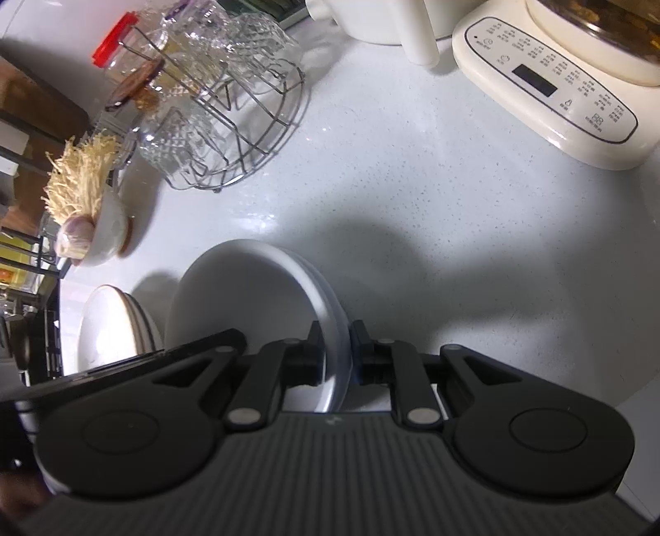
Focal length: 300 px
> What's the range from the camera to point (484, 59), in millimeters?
157 millimeters
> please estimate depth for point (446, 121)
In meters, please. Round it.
0.20 meters
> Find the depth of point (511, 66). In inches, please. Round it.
6 inches
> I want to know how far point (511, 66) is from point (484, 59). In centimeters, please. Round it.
2 centimeters
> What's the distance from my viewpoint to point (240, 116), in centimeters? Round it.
29 centimeters
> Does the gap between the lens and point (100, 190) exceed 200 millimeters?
Yep
